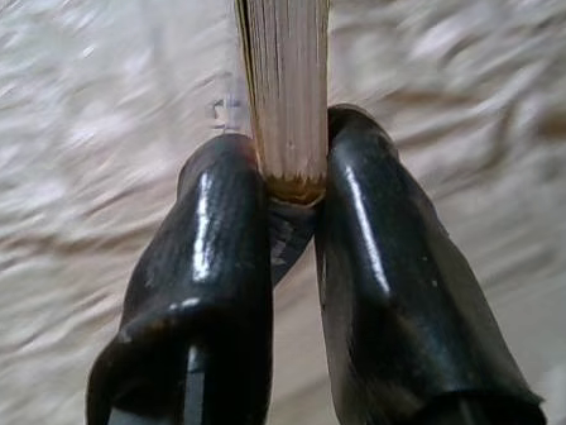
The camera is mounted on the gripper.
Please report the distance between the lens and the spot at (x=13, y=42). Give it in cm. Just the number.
74.3
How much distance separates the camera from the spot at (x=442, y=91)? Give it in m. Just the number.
0.533
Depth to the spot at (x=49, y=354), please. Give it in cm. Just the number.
43.2
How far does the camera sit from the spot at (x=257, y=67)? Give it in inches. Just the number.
2.9
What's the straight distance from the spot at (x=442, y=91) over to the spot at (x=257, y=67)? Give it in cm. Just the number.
50.3
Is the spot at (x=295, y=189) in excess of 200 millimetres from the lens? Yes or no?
no
